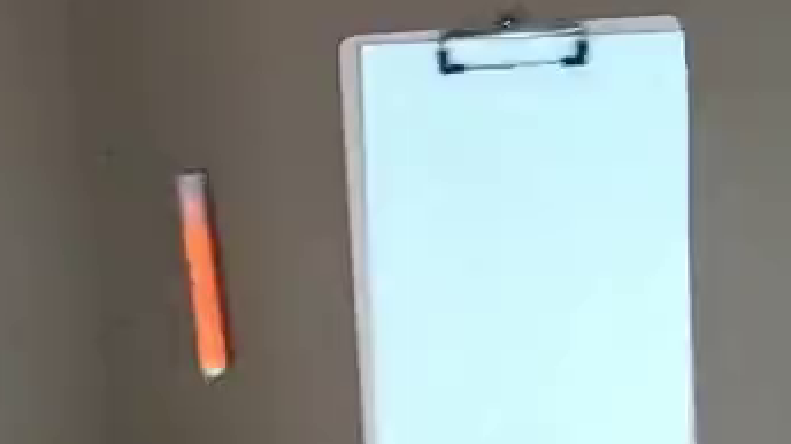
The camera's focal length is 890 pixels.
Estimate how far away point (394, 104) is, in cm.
58.0
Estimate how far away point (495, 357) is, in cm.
59.1
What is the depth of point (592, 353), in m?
0.591
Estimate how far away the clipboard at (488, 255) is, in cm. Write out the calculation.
Real size ≈ 22.2 cm
Edge pixels: (352, 264), (687, 243)
Apparent size = sqrt((687 - 352)^2 + (264 - 243)^2) = 336 px
Distance from the camera = focal length * real size / apparent size = 890 * 22.2 / 336 = 58.8 cm
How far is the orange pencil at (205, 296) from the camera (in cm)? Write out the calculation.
Real size ≈ 13.8 cm
Edge pixels: (190, 171), (216, 378)
Apparent size = sqrt((216 - 190)^2 + (378 - 171)^2) = 209 px
Distance from the camera = focal length * real size / apparent size = 890 * 13.8 / 209 = 58.8 cm
